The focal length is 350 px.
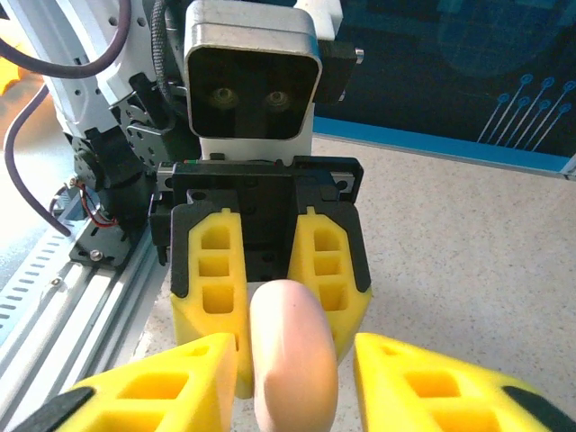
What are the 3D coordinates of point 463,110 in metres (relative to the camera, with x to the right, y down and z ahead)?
(0.326, -0.206, 0.657)

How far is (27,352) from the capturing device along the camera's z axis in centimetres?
35.7

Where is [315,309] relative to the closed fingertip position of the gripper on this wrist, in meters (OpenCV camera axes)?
(0.006, -0.010, 0.003)

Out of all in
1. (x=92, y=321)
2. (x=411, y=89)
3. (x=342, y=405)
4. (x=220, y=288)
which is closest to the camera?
(x=220, y=288)

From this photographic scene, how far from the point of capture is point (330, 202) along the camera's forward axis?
0.15 m

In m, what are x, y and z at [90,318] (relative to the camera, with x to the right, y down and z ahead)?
(-0.220, 0.109, 0.387)

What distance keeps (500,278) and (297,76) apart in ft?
1.58

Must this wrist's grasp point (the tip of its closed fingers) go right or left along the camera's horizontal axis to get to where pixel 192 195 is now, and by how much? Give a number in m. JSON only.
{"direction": "left", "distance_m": 0.041}

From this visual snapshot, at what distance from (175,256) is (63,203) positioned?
450 mm

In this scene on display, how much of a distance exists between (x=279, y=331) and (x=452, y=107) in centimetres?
68.7

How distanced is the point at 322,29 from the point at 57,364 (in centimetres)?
39.9

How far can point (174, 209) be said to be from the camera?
134 mm

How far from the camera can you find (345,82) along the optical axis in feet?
0.43

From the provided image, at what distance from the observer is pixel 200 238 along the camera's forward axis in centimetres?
12.8

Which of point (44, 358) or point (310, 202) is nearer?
point (310, 202)

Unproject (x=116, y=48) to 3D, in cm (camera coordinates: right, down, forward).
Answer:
(-11.1, -11.1, 22.5)

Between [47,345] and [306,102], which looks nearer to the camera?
[306,102]

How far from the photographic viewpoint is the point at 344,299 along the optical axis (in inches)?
5.01

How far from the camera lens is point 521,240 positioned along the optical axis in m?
0.53

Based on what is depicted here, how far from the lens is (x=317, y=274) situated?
0.13m

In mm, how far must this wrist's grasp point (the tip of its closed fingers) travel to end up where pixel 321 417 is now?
17

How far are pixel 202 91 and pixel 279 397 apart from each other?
0.09m

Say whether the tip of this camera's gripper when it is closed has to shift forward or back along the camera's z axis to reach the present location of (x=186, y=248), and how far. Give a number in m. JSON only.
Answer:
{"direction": "forward", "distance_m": 0.032}

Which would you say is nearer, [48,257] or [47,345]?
[47,345]

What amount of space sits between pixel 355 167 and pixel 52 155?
561mm

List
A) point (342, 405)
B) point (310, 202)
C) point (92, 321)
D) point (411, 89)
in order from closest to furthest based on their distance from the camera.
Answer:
point (310, 202), point (342, 405), point (92, 321), point (411, 89)

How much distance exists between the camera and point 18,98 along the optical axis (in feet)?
2.00
